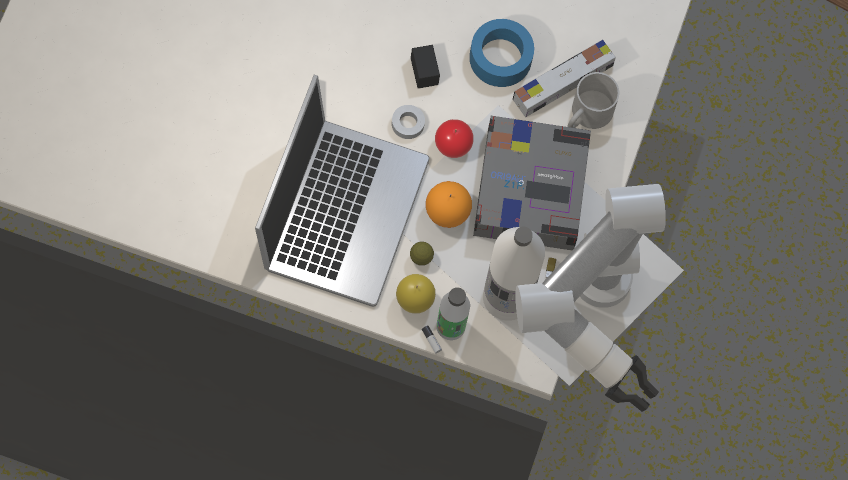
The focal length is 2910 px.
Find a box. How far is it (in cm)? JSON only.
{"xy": [532, 180], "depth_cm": 517.8}
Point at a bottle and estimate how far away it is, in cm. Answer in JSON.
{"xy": [512, 270], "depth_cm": 492.4}
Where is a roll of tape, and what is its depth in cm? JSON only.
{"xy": [502, 33], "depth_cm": 531.5}
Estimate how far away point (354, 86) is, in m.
5.289
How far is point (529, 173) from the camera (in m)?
5.182
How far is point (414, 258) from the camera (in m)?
5.144
